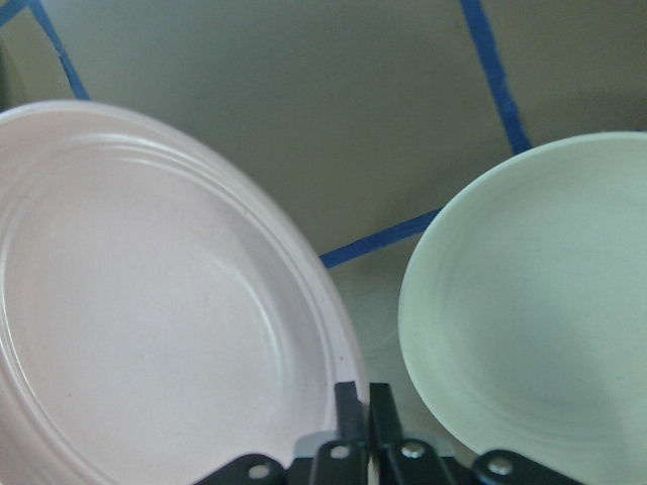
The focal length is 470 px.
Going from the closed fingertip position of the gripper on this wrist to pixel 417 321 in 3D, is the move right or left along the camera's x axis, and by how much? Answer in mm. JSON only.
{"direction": "right", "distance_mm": 41}

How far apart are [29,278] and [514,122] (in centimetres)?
24.6

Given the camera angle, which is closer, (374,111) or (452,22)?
(452,22)

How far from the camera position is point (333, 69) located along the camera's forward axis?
0.270m

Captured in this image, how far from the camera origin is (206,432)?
19.9 centimetres

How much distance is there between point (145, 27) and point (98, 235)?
0.172 meters

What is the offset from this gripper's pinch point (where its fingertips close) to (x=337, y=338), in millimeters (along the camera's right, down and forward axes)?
(-9, -24, 5)

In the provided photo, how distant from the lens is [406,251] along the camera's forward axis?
0.945 ft

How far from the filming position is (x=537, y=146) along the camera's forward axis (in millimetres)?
252

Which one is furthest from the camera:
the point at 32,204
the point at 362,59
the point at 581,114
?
the point at 362,59

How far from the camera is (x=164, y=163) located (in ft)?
0.551

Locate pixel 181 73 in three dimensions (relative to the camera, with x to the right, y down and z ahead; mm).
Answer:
(-91, -108, 296)

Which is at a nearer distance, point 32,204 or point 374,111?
point 32,204

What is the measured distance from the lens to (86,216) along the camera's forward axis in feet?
0.603

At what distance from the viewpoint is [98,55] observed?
0.307m

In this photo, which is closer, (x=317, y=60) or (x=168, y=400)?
(x=168, y=400)

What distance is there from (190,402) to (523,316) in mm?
189

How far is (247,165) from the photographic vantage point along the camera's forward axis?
30.1 cm

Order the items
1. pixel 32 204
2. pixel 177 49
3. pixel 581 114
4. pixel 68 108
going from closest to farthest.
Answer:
pixel 68 108 → pixel 32 204 → pixel 581 114 → pixel 177 49

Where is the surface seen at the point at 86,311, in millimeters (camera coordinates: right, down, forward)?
(-100, 28, 196)

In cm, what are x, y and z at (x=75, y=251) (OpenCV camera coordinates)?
(-10.1, 0.3, 18.9)

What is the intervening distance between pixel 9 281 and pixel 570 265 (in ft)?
0.905

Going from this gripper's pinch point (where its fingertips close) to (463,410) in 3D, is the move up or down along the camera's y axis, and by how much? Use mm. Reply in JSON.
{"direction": "down", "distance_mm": 45}

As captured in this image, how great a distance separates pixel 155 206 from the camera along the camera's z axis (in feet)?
0.580

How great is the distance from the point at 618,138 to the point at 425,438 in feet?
0.578

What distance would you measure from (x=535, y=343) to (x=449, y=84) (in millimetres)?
157

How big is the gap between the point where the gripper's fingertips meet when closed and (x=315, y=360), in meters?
0.027
